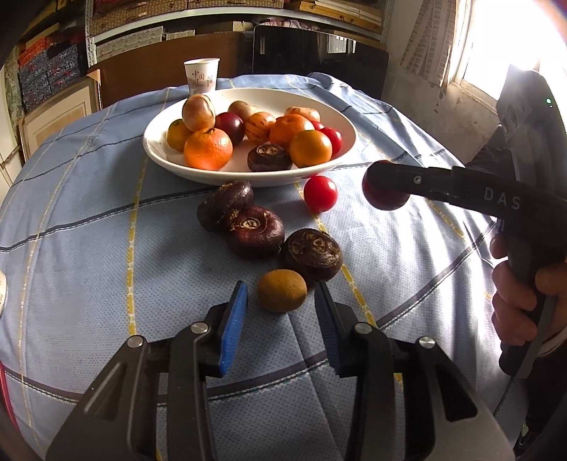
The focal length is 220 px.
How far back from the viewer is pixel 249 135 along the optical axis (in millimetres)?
216

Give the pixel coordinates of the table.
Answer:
[88, 248]

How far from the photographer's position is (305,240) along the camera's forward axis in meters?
0.14

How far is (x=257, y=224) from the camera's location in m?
0.15

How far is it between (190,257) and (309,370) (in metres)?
0.11

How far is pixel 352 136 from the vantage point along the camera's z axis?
22.5 cm

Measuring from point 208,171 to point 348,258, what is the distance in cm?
12.7

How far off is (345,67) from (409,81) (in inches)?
19.09

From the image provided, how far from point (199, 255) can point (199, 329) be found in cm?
8.5

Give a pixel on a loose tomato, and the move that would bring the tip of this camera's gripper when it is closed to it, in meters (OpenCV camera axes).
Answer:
(320, 193), offset (0.033, -0.068, 0.043)

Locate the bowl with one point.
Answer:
(247, 173)

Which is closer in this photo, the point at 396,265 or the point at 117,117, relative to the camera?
the point at 396,265

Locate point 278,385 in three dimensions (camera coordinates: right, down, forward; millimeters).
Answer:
(-1, 87, 103)

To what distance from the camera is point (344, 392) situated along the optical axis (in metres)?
0.10

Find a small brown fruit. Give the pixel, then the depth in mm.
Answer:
(281, 295), 116 mm

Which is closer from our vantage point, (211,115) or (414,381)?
(414,381)

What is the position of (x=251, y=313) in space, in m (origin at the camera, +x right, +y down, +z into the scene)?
(-0.018, 0.050, 0.130)

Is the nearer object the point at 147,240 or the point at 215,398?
the point at 215,398

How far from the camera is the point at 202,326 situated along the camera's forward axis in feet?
0.24

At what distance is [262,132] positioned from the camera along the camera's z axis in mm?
209

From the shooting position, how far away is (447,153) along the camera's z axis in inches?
11.97
